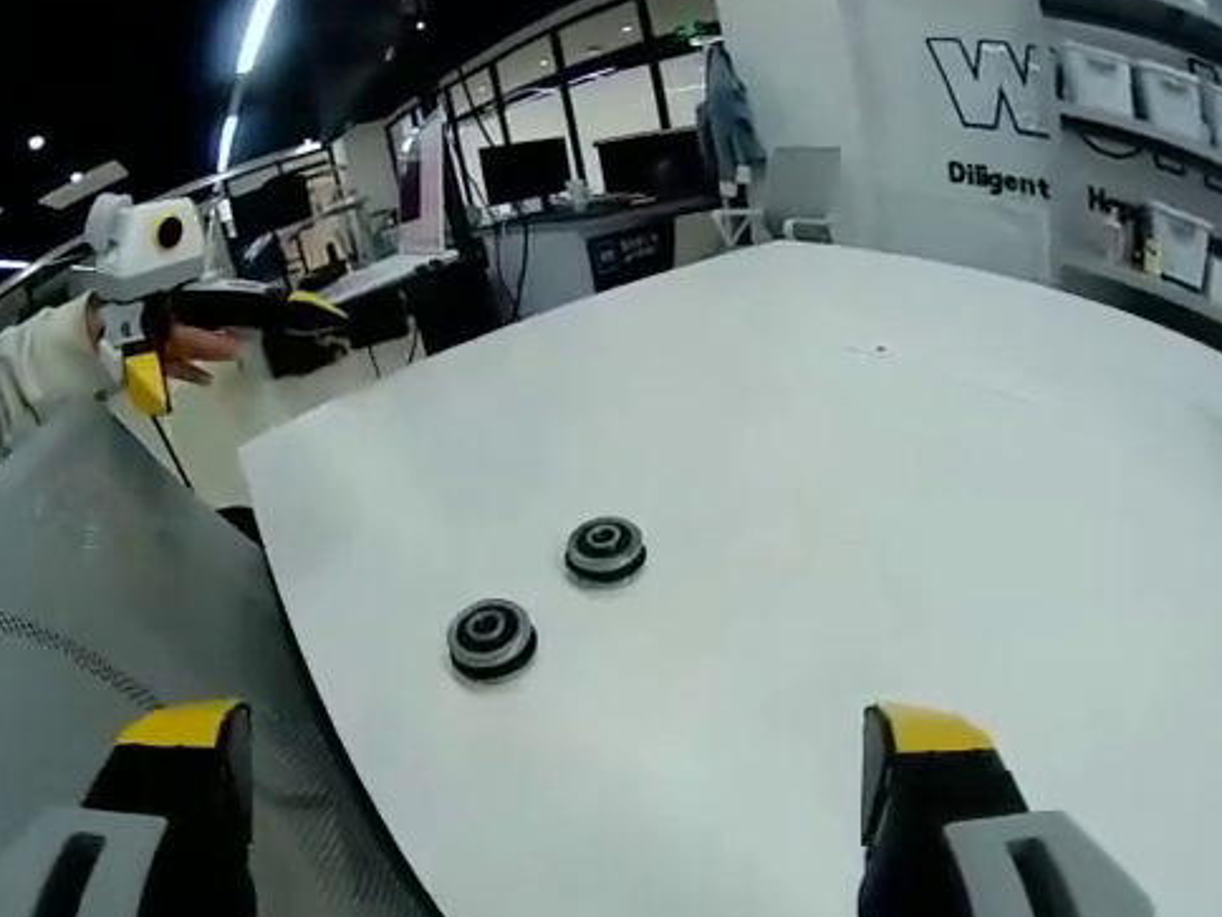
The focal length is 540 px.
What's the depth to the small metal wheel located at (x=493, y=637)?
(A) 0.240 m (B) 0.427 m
(A)
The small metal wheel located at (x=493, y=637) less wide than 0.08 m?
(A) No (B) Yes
(B)
